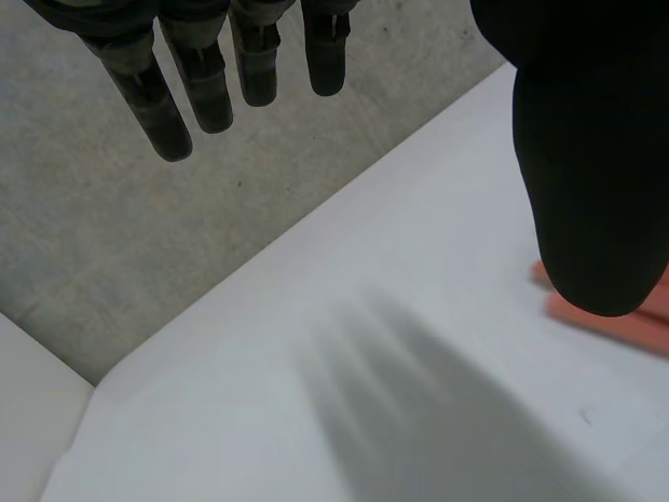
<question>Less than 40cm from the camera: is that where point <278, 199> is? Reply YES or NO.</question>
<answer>NO.</answer>
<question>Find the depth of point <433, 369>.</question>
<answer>It's 25.4cm away.</answer>
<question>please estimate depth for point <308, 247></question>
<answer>Looks like 54.6cm.</answer>
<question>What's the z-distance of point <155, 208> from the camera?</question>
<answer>About 59.8cm from the camera.</answer>
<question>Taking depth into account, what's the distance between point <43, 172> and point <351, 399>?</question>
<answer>Roughly 51.5cm.</answer>
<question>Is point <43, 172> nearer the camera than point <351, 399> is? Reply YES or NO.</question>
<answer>NO.</answer>
